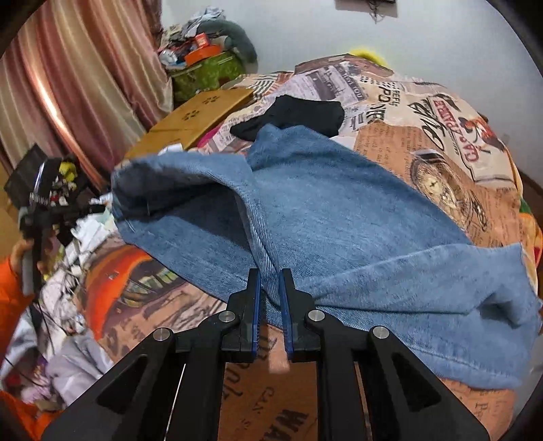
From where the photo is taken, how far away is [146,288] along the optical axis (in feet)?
0.496

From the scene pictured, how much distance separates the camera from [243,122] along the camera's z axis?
0.474 m

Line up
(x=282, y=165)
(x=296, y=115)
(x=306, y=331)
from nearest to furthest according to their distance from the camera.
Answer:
(x=306, y=331) → (x=282, y=165) → (x=296, y=115)

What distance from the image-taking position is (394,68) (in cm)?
91.0

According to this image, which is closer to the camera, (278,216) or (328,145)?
(278,216)

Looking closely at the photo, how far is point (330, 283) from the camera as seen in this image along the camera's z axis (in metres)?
0.122

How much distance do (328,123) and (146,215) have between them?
390 mm

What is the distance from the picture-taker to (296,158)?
22.6 cm

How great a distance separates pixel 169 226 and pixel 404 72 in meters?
1.628

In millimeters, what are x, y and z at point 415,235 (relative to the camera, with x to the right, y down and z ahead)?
(133, 9, 150)

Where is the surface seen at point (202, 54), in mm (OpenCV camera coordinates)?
(-442, -1196, 1053)

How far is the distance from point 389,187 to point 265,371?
0.195 metres

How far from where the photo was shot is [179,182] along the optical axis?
0.626ft

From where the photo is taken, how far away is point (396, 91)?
44.6 cm

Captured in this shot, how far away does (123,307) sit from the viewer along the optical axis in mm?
138

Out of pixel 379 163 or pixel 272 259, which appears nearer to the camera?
pixel 272 259

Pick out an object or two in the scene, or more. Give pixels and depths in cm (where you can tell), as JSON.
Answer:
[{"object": "newspaper-print bedspread", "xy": [441, 142]}, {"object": "blue denim pants", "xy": [339, 237], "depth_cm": 15.6}]

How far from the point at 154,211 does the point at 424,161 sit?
39.5 cm
